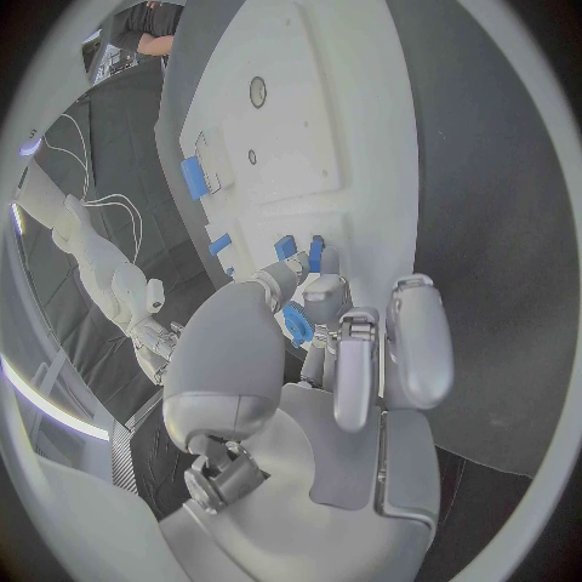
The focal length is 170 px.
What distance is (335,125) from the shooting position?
3.40 inches

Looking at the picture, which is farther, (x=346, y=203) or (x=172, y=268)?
(x=172, y=268)

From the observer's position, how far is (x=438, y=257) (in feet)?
0.284

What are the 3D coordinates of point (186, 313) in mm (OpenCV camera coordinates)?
(-752, 120, 998)

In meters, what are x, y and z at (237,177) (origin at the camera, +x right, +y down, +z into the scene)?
(-0.072, -0.116, 0.182)

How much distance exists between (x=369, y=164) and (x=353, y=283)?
82 millimetres

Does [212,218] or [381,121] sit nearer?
[381,121]

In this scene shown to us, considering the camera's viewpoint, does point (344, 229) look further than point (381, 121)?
Yes

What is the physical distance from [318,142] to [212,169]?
15.9 cm

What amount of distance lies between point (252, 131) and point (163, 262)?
1.176 m

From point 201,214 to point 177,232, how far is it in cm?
88.2

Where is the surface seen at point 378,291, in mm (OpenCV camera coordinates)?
(71, 0, 128)

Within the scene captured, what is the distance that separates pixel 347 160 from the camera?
0.313 ft

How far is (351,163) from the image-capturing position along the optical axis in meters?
0.095

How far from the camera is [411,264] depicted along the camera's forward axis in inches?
3.89

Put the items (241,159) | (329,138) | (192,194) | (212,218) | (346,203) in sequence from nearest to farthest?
(329,138) < (346,203) < (241,159) < (192,194) < (212,218)

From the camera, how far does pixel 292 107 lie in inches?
3.61

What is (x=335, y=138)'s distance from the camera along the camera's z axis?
0.090 meters

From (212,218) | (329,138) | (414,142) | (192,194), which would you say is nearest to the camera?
(414,142)

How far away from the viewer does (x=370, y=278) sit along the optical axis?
0.129 m

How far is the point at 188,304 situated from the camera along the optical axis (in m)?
1.011

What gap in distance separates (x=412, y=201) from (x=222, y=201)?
0.267 meters

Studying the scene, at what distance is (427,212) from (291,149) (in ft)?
0.342
